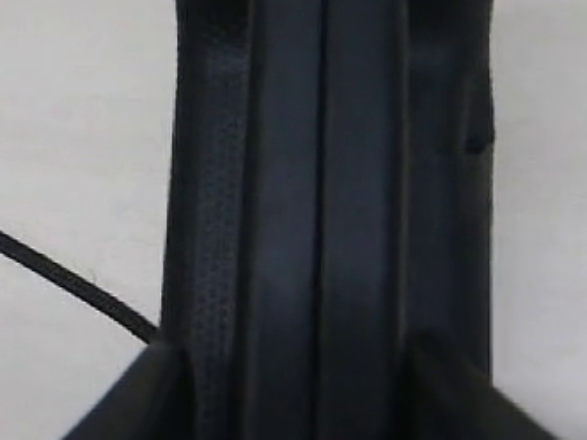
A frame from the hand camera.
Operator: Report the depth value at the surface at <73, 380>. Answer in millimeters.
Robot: 332 millimeters
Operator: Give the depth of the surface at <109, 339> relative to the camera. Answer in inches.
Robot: 13.1 inches
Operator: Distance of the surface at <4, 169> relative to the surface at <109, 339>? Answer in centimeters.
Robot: 8.5 centimeters
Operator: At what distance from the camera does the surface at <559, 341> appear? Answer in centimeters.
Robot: 30.7 centimeters
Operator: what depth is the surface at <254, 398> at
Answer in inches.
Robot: 4.3 inches
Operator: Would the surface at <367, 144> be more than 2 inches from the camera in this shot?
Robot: yep
